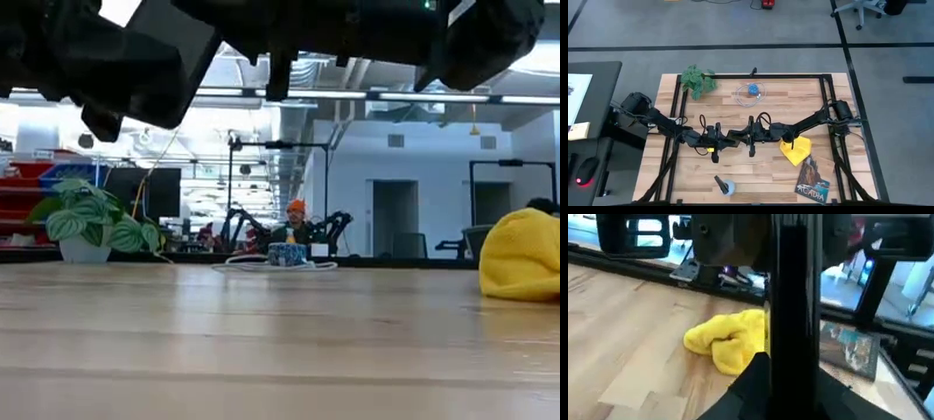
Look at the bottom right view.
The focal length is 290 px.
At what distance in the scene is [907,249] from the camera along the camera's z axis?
0.480 feet

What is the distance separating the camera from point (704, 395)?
341 millimetres

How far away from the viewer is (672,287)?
2.126 feet

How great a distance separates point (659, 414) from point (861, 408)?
27.5 centimetres

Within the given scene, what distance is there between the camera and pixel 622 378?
33.6 cm

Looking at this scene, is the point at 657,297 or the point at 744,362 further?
the point at 657,297

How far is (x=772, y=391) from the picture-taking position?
72 millimetres

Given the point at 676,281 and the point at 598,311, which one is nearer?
the point at 598,311

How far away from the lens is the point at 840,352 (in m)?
0.498

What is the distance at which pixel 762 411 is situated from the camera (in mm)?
64

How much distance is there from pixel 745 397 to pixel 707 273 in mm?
602

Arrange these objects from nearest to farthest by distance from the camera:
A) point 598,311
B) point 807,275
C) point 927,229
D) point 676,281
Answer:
point 807,275 → point 927,229 → point 598,311 → point 676,281

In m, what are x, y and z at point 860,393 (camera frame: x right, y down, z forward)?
(0.161, 0.113, 0.418)

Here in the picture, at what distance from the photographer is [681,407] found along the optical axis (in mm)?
316

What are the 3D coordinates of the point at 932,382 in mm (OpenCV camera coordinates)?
(444, 160, 689)

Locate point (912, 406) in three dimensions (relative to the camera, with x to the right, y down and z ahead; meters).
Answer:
(0.236, 0.131, 0.414)

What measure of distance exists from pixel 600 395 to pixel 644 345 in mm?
113

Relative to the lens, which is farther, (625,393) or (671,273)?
(671,273)

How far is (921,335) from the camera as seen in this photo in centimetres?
65.9

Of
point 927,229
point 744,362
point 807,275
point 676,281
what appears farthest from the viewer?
point 676,281

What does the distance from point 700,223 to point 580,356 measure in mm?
323

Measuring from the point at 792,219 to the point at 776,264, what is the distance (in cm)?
1.1

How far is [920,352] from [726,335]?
0.511 metres
